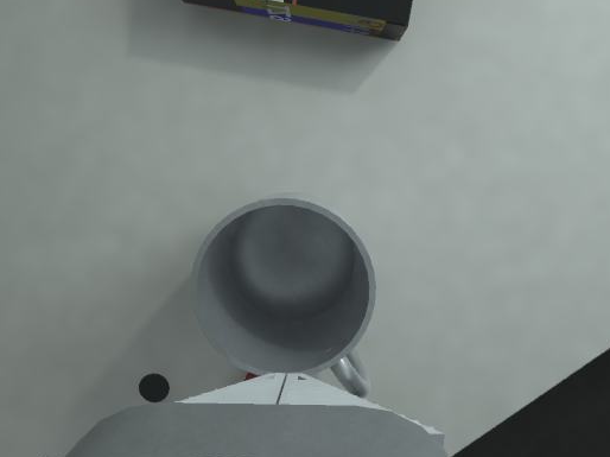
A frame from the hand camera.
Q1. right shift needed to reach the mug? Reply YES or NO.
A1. NO.

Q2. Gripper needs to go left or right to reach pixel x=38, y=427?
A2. left

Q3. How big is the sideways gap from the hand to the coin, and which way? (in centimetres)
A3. 10.2 left

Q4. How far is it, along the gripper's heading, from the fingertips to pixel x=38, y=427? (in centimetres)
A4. 16.7

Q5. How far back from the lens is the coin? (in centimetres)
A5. 32.6

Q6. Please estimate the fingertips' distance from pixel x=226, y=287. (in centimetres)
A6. 15.3

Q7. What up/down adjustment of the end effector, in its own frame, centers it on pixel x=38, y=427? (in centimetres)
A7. 11.0 down

